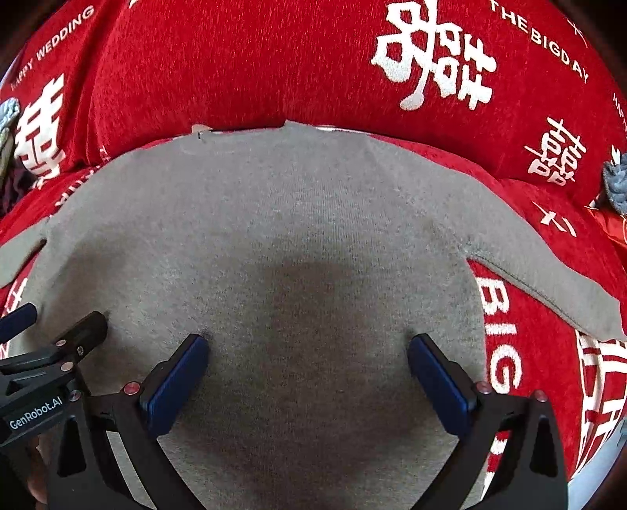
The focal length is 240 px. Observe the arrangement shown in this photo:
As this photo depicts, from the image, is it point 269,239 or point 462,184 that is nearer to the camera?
point 269,239

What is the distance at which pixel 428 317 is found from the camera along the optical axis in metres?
0.121

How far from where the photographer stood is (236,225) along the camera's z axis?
0.162 m

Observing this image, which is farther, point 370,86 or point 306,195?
point 370,86

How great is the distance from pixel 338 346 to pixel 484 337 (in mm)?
89

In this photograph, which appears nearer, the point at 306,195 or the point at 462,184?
the point at 306,195

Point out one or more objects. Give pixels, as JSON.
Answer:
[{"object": "cover", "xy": [235, 59]}]

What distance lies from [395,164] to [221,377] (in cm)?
23.9

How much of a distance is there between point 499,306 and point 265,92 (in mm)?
343

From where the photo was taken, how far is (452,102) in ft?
0.738

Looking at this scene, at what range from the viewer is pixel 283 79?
0.776 ft

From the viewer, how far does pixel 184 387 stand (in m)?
0.080

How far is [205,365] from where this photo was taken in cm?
10.2

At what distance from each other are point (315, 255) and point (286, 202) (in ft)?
0.188

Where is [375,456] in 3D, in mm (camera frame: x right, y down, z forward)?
(31, 85, 81)

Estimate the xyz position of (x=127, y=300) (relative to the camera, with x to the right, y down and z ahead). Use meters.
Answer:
(-0.118, 0.021, 0.124)

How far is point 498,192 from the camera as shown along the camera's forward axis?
24.8cm

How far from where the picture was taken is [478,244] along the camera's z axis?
15.1 cm
